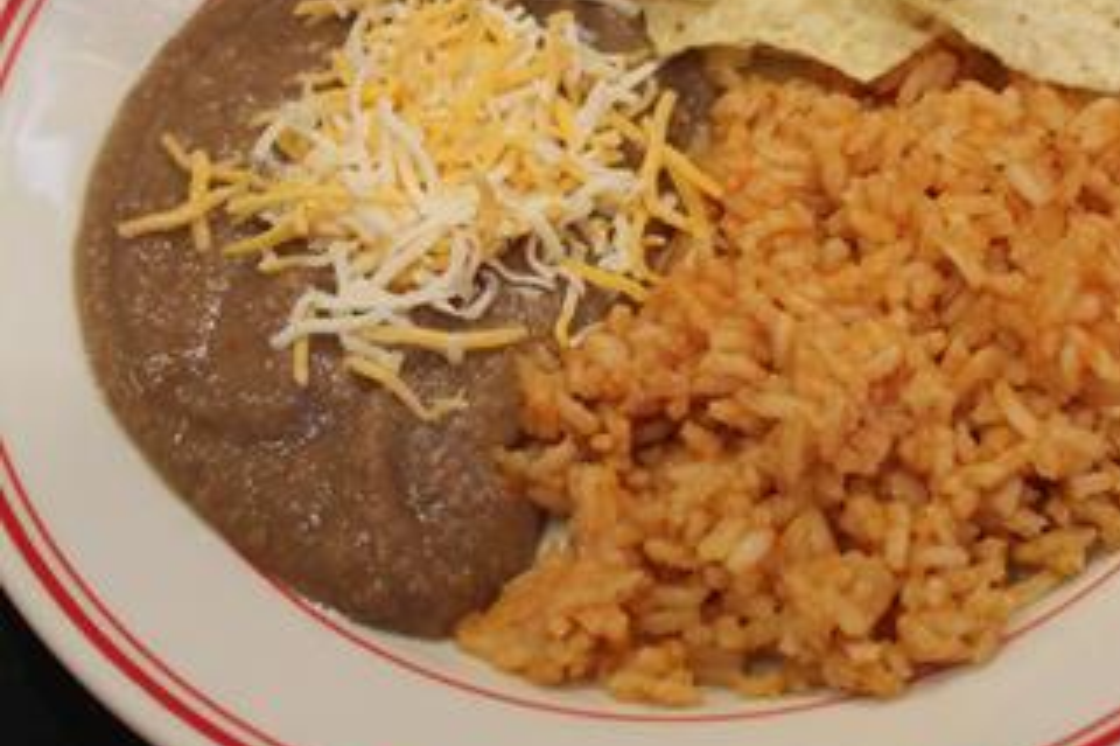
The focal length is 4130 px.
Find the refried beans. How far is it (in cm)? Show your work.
Pixel: (225, 369)
Opposite edges: (190, 19), (393, 628)
Span in the image = sqrt((393 - 190)**2 + (628 - 19)**2) = 642 px
Real span ~ 11.1 cm
Depth = focal length * real span / span in the image = 4130 * 11.1 / 642 = 71.4 cm
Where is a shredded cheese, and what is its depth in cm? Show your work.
Pixel: (446, 169)
Opposite edges: (124, 232), (670, 99)
Span in the image = sqrt((670 - 124)**2 + (232 - 99)**2) = 562 px
Real span ~ 10.1 cm
Depth = focal length * real span / span in the image = 4130 * 10.1 / 562 = 74.2 cm
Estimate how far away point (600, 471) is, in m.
0.705
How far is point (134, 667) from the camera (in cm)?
67.7
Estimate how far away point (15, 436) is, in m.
0.709
